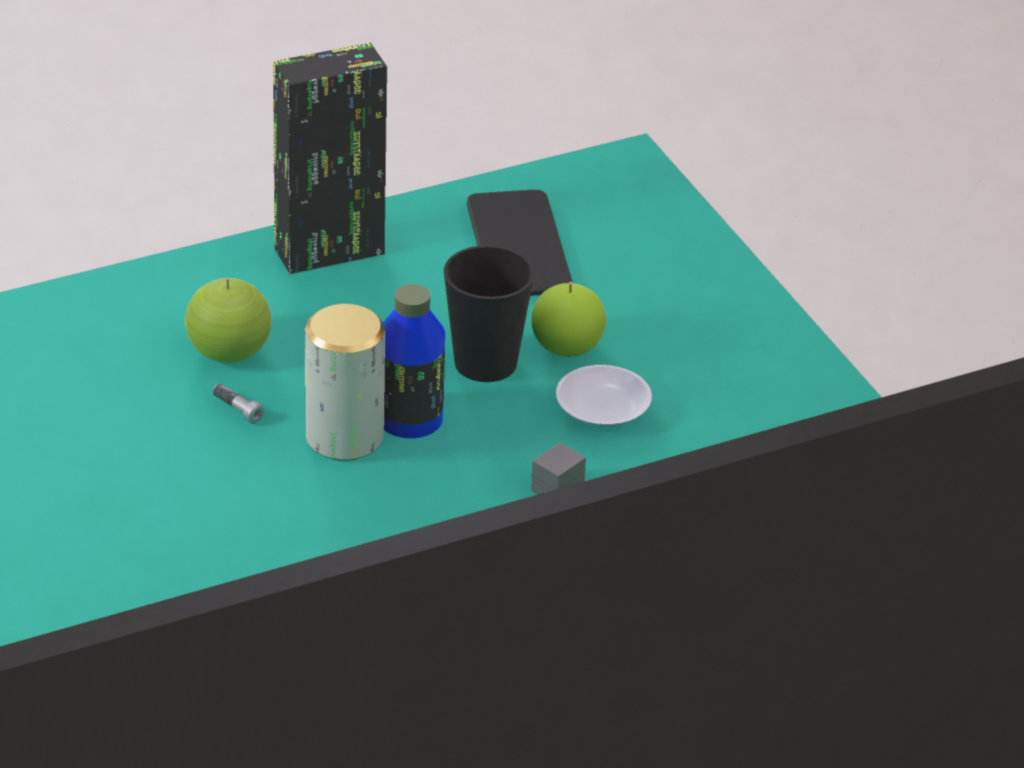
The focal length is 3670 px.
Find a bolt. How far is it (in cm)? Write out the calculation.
Pixel: (240, 403)
Edge pixels: (214, 389), (261, 417)
Size in the image = √((261 − 214)² + (417 − 389)²) = 55 px
Physical size ≈ 4.9 cm
Distance from the camera = focal length × physical size ÷ size in the image = 3670 × 4.9 ÷ 55 = 327.0 cm
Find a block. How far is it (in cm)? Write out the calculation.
Pixel: (557, 469)
Edge pixels: (532, 473), (585, 458)
Size in the image = √((585 − 532)² + (473 − 458)²) = 55 px
Physical size ≈ 4.6 cm
Distance from the camera = focal length × physical size ÷ size in the image = 3670 × 4.6 ÷ 55 = 306.9 cm
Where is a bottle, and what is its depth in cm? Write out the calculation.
Pixel: (413, 365)
Edge pixels: (385, 361), (444, 361)
Size in the image = 444 − 385 = 59 px
Physical size ≈ 5.0 cm
Distance from the camera = focal length × physical size ÷ size in the image = 3670 × 5.0 ÷ 59 = 311.0 cm
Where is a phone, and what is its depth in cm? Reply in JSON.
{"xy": [522, 231], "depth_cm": 336.5}
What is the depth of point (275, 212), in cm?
331.3
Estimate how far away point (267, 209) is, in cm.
484.5
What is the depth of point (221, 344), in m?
3.168
